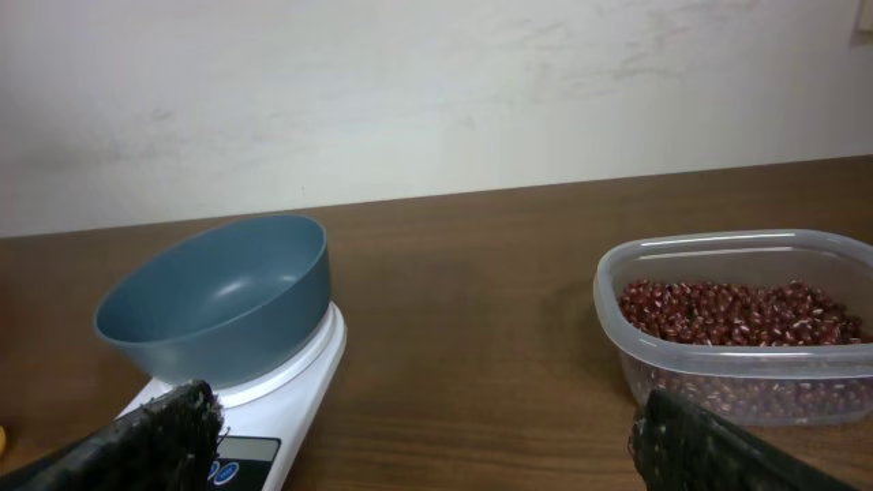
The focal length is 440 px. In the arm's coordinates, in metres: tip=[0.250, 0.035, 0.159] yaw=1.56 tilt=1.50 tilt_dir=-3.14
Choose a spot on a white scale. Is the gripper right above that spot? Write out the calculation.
White scale: at (270, 404)
Going straight down, the gripper lands: below the picture
Offset right in the picture ≈ -0.146 m
Offset up in the picture ≈ 0.149 m
Picture right, in the arm's axes = (cos(yaw), sin(yaw)) = (cos(1.56), sin(1.56)) = (0.011, 1.000)
Picture up, in the arm's axes = (-sin(yaw), cos(yaw)) = (-1.000, 0.011)
Move = offset right × picture right + offset up × picture up = -0.146 × (0.011, 1.000) + 0.149 × (-1.000, 0.011) = (-0.151, -0.144) m
New position = tip + move = (0.250, 0.035) + (-0.151, -0.144) = (0.099, -0.109) m
Distance to move = √((-0.151)² + (-0.144)²) = 0.209 m
Lined up (within 0.02 m)? 0.209 ≥ 0.02, so no
